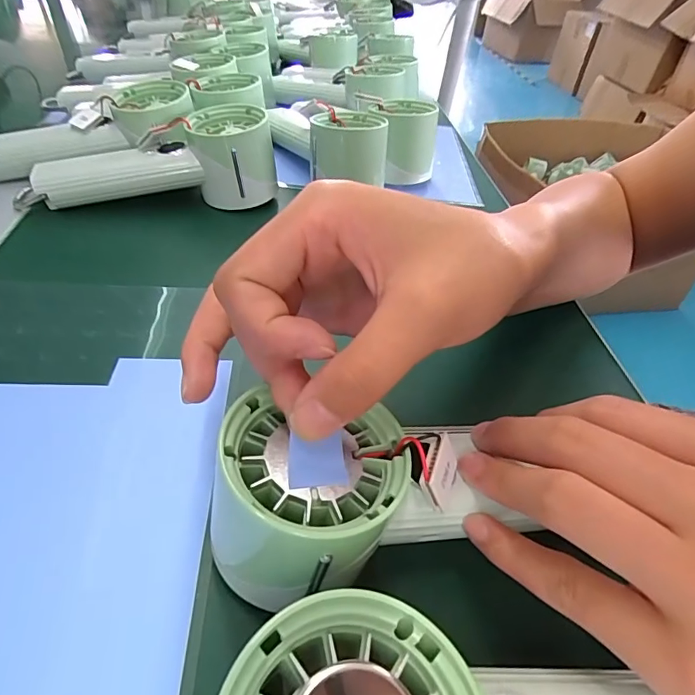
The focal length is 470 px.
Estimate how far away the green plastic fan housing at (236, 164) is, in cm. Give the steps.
Edges: (231, 104), (231, 210)
Actual size ~ 8.5 cm
Apparent size = 210 - 104 = 106 px
Depth = focal length * actual size / apparent size = 470 * 8.5 / 106 = 37.7 cm
